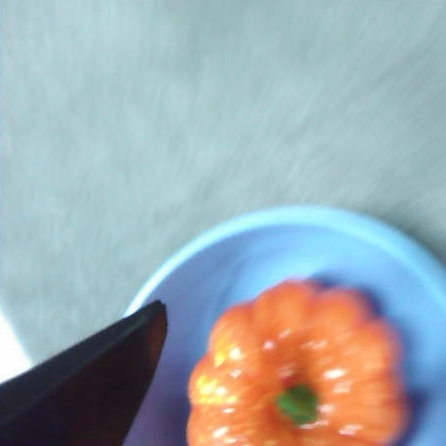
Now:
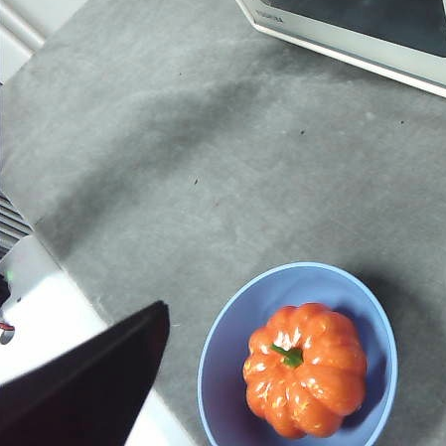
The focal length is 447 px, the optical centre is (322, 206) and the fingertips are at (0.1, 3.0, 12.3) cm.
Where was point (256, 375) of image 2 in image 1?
[220, 412]
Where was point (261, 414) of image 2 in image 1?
out of view
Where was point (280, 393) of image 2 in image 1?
out of view
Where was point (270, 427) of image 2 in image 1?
out of view
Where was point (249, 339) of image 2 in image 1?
[210, 336]
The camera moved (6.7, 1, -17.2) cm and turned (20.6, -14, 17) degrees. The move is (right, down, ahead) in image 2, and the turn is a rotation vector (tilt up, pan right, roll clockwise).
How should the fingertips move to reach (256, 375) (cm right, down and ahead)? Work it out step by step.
Same point in image 1: (220, 412)
Lens distortion: small
Without the rotation = (220, 412) rotated by (-20.6, 14, -17) degrees = (428, 664)
Parallax in y = 664 − 375 = 289 px
Pixels from centre = 664 − 206 = 458 px
Depth = (focal length × move down − pixels from centre × move ahead) / parallax = (447 × 1 − 458 × (-17.2)) / 289 = (447 − (-7877.6)) / 289 = 8324.6 / 289 = 28.8 cm
Right of the camera = (x − centre x) × depth / focal length = (256 − 322) × 28.8 / 447 = -4.3 cm
Down from the camera = (y − centre y) × depth / focal length = (375 − 206) × 28.8 / 447 = 10.9 cm
Offset = (right, down, depth) − fingertips = (-4.3, 10.9, 28.8) − (0.1, 3.0, 12.3) = (-4.4, 7.9, 16.5) cm
Between the fingers? no
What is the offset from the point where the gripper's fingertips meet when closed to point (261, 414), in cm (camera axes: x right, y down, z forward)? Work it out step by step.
Same point in image 1: out of view, so can't triangulate
Depth by eye ≈ 28.1 cm
Right of the camera = (x − centre x) × depth / focal length = (261 − 322) × 28.1 / 447 = -3.8 cm
Down from the camera = (y − centre y) × depth / focal length = (414 − 206) × 28.1 / 447 = 13.1 cm
Offset = (right, down, depth) − fingertips = (-3.8, 13.1, 28.1) − (0.1, 3.0, 12.3) = (-3.9, 10.1, 15.8) cm
Between the fingers? no
